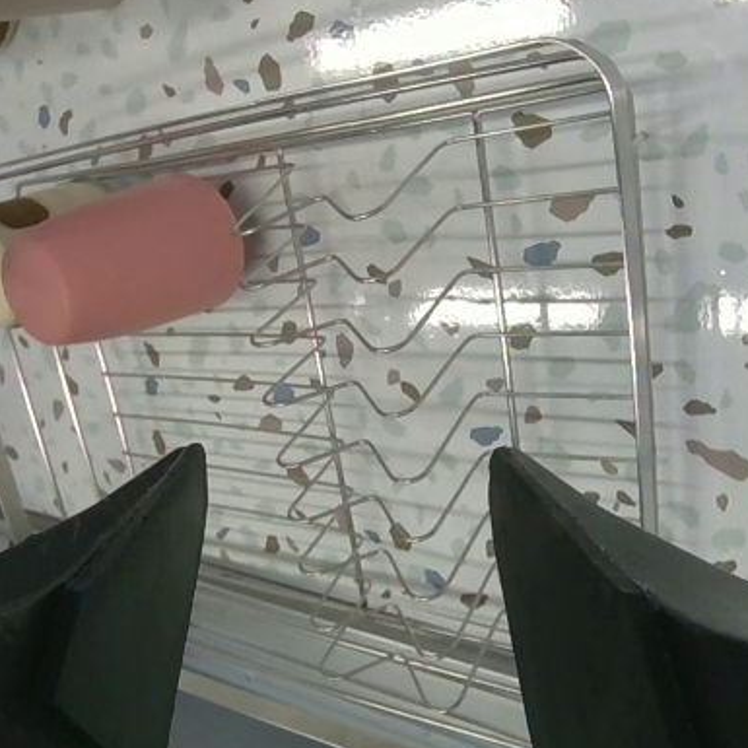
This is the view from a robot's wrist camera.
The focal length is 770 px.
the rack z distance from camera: 39.6 cm
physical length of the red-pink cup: 11.8 cm
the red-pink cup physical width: 6.6 cm
